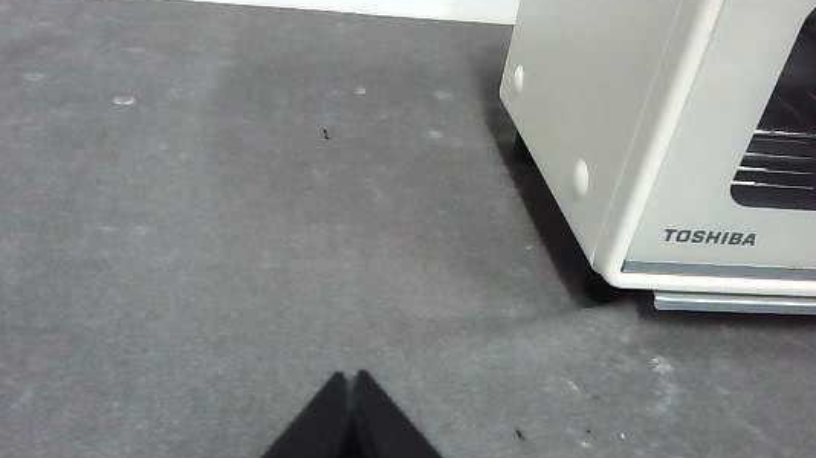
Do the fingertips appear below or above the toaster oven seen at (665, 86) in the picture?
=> The fingertips appear below the toaster oven seen at (665, 86) in the picture.
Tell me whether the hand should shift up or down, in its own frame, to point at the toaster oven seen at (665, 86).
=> It's up.
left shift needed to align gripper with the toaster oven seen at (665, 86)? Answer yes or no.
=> no
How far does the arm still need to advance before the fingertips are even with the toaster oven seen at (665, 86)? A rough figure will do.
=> 16 centimetres ahead.
